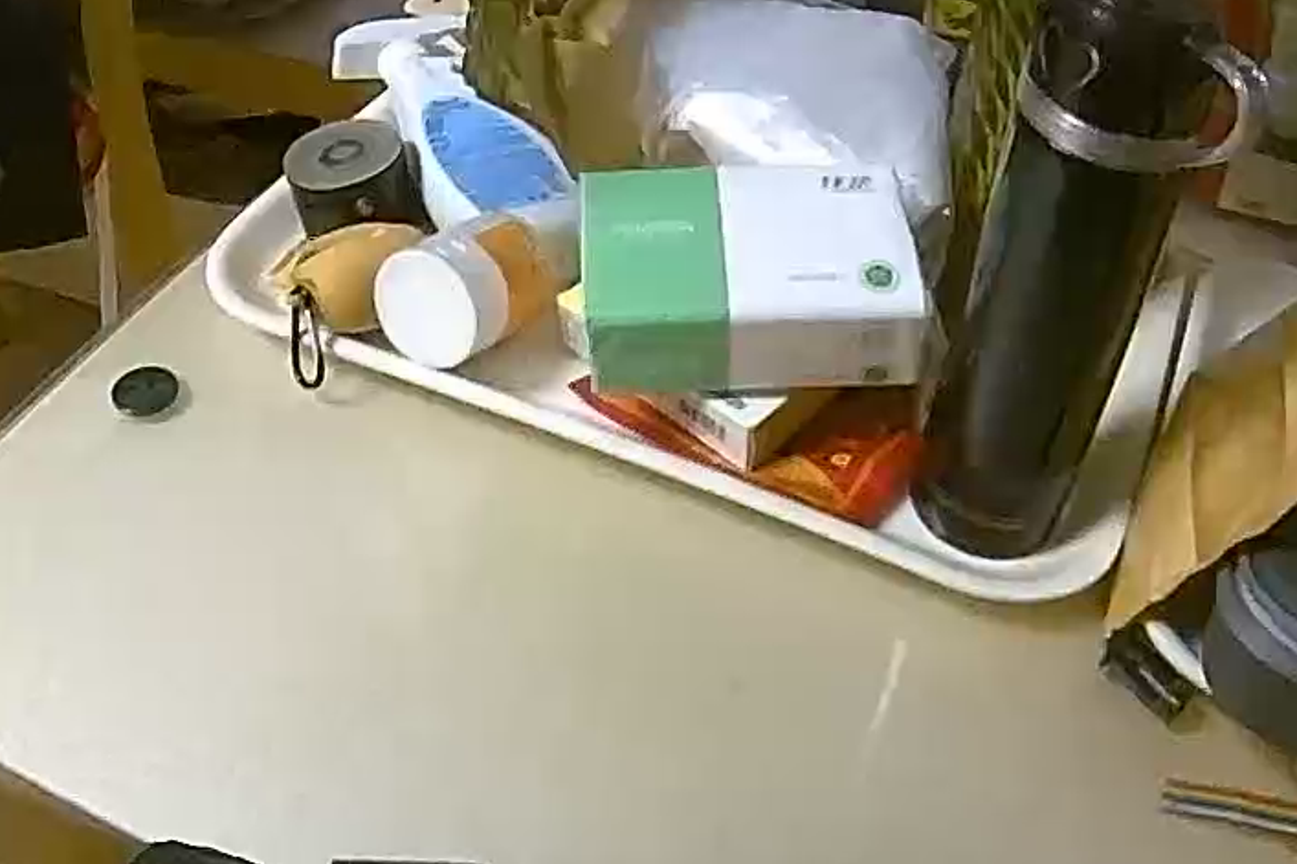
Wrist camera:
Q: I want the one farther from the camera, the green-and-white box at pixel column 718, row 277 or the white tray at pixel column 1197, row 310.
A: The white tray is the farther one.
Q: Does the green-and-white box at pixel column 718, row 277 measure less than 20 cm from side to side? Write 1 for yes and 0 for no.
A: 1
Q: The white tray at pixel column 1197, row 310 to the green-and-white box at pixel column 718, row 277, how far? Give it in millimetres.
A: Just about 285 mm.
